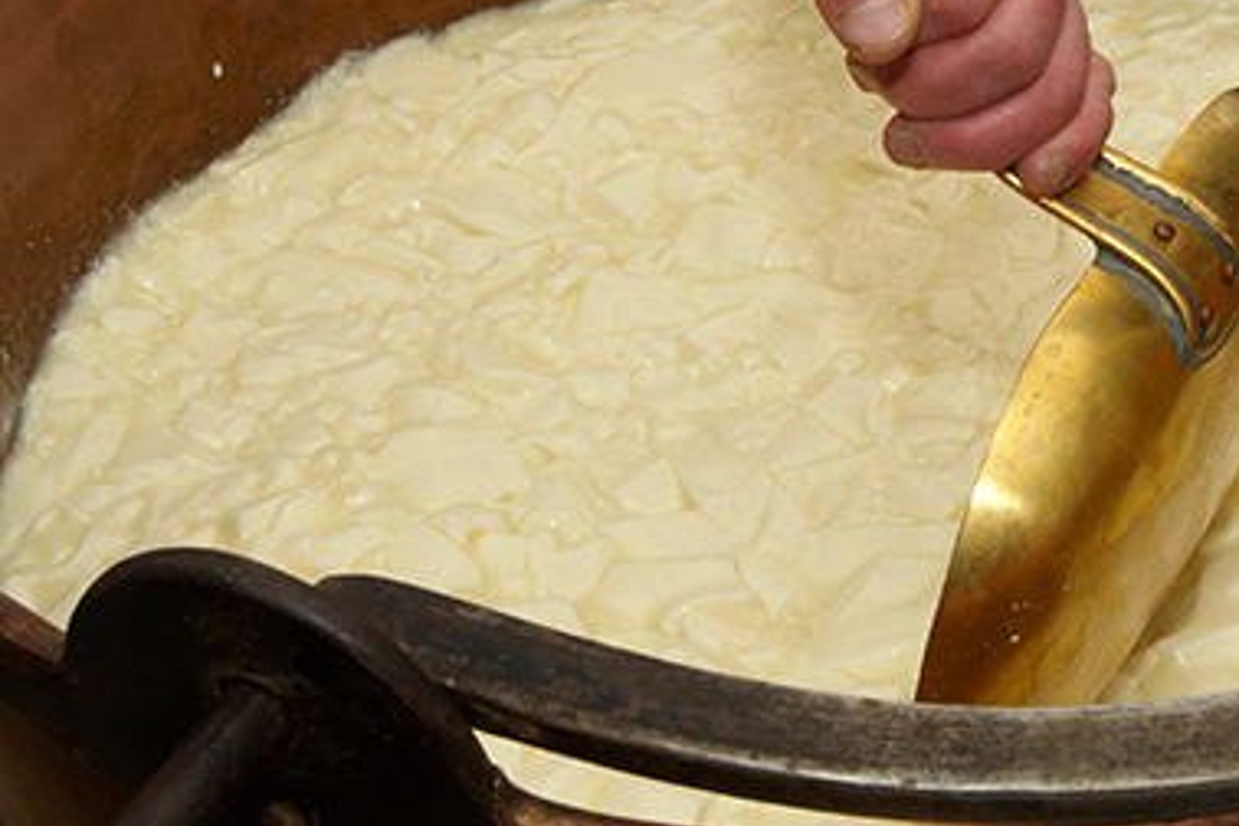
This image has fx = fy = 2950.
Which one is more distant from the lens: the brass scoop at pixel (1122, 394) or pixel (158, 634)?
Probably the brass scoop at pixel (1122, 394).
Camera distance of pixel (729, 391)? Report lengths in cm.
I'd estimate 119.3 centimeters.
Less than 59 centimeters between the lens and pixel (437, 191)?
No.
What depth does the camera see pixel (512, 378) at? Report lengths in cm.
The depth is 119.6 centimeters.
